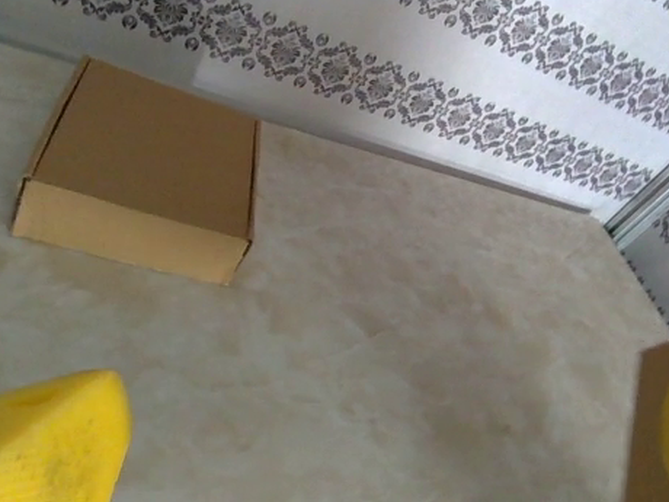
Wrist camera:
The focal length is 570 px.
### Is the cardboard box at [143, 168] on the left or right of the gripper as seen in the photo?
left

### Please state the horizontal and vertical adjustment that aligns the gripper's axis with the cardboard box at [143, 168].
7.1 inches to the left, then 3.6 inches down

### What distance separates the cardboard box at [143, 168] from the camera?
approx. 16.2 inches

